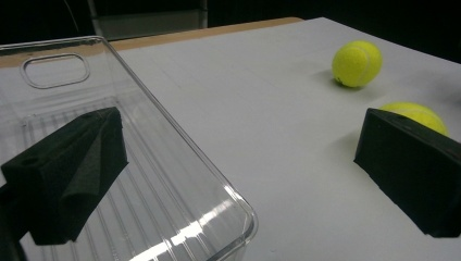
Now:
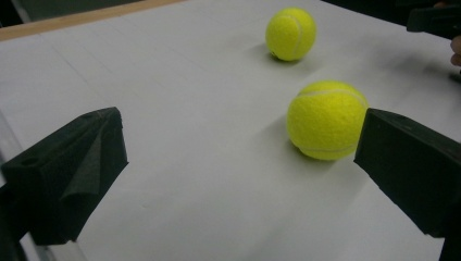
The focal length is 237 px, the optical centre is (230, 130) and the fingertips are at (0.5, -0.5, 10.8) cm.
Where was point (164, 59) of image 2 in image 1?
[240, 76]
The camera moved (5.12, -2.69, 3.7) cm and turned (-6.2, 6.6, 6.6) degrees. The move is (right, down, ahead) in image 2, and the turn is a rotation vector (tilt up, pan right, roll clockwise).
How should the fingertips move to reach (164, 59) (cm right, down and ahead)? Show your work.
Match in image 1: (240, 76)
Lens distortion: small
With the camera's turn undone = (240, 76) rotated by (6.2, -6.6, -6.6) degrees = (205, 49)
Shift in x = 205 − 164 = 41 px
Pixels from centre = 205 − 230 = -25 px
Depth = (focal length × move right − pixels from centre × move ahead) ÷ shift = (237 × 5.12 − (-25) × 3.7) ÷ 41 = (1213.44 − (-92.5)) ÷ 41 = 1305.94 ÷ 41 = 31.9 cm
Right of the camera = (x − centre x) × depth ÷ focal length = (164 − 230) × 31.9 ÷ 237 = -8.9 cm
Down from the camera = (y − centre y) × depth ÷ focal length = (59 − 130) × 31.9 ÷ 237 = -9.6 cm
From the fingertips = (right, down, depth) − fingertips = (-8.9, -9.6, 31.9) − (0.5, -0.5, 10.8) = (-9.4, -9.1, 21.1) cm
Is that point where the fingertips would close? no
